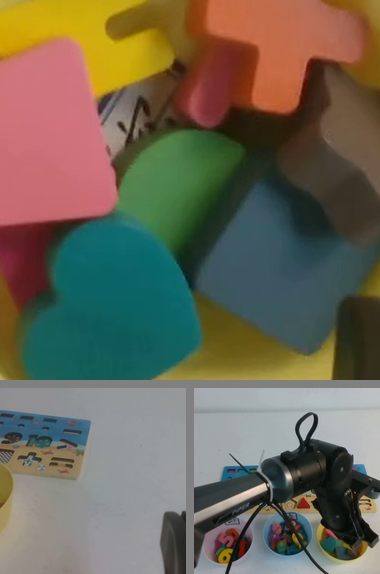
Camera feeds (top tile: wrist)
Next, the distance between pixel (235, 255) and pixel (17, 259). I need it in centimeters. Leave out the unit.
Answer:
4.1
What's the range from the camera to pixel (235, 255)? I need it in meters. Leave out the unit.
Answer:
0.174
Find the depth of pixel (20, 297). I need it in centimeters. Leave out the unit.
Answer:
17.5
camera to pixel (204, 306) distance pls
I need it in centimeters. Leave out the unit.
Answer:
19.8
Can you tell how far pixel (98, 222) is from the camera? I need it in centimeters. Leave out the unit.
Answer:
16.5
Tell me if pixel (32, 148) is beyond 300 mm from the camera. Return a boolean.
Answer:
false
